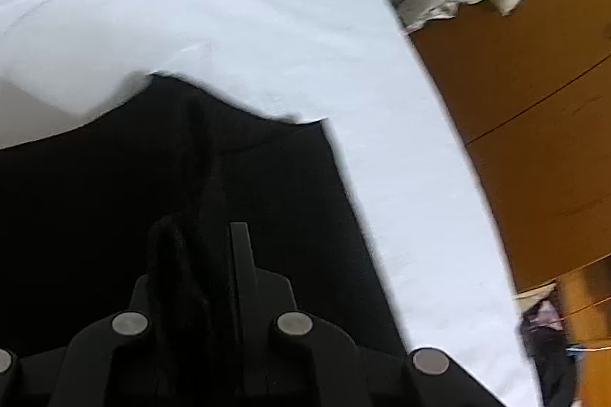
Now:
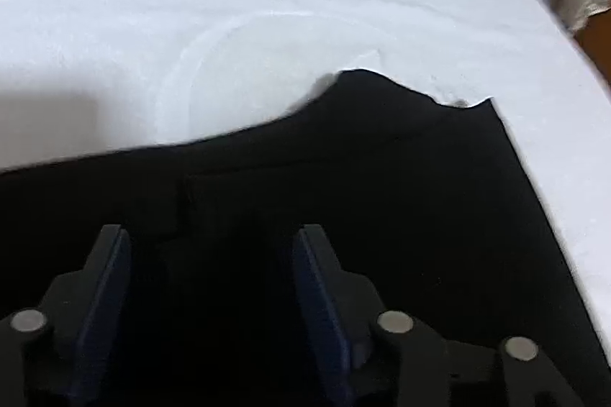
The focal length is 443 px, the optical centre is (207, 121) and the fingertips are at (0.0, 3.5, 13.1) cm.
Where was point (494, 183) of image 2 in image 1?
[316, 210]
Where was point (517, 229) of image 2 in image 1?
[336, 265]
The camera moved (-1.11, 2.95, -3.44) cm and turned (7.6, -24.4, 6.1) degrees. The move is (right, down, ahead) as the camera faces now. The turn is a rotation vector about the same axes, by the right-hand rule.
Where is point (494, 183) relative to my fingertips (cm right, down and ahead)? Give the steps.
Same point in image 1: (316, 210)
Lens distortion: large, but it has little effect on this depth
Without the rotation = (316, 210) rotated by (-7.6, 24.4, -6.1) degrees = (583, 277)
Disparity in y = 277 - 183 = 94 px
Pixels from centre = 277 - 121 = 156 px
Depth = (focal length · move down - pixels from centre · move ahead) / disparity = (443 · 2.95 - 156 · (-3.44)) / 94 = (1306.85 - (-536.64)) / 94 = 1843.49 / 94 = 19.6 cm
Right of the camera ≈ 15.1 cm
Down from the camera ≈ 3.3 cm
Offset = (right, down, depth) - fingertips = (15.1, 3.3, 19.6) - (0.0, 3.5, 13.1) = (15.1, -0.2, 6.5) cm
Would closing now pinch that exact spot? no
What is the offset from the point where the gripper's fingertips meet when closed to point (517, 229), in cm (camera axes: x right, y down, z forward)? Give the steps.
Same point in image 1: (336, 265)
Lens distortion: too large to triangulate
Depth ≈ 18.8 cm
Right of the camera ≈ 16.4 cm
Down from the camera ≈ 5.7 cm
Offset = (right, down, depth) - fingertips = (16.4, 5.7, 18.8) - (0.0, 3.5, 13.1) = (16.4, 2.2, 5.7) cm
Would closing now pinch that exact spot? no
